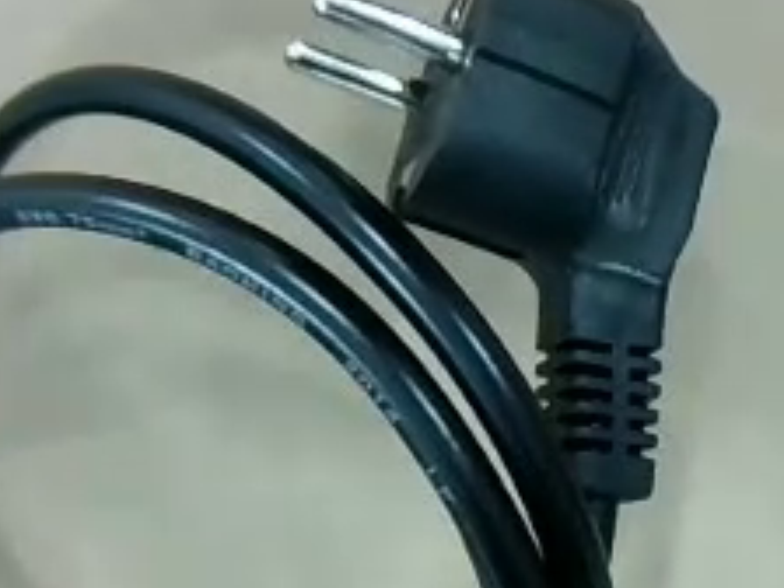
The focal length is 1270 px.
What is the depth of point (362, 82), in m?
0.17
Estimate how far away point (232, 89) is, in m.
0.20
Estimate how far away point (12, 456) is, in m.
0.22
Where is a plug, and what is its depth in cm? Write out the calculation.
Position in the image: (554, 141)
Endpoints: (476, 247), (701, 93)
Size in pixels = sqrt((701 - 476)**2 + (247 - 93)**2) = 273 px
Real size ~ 3.3 cm
Depth = focal length * real size / size in pixels = 1270 * 3.3 / 273 = 15.4 cm
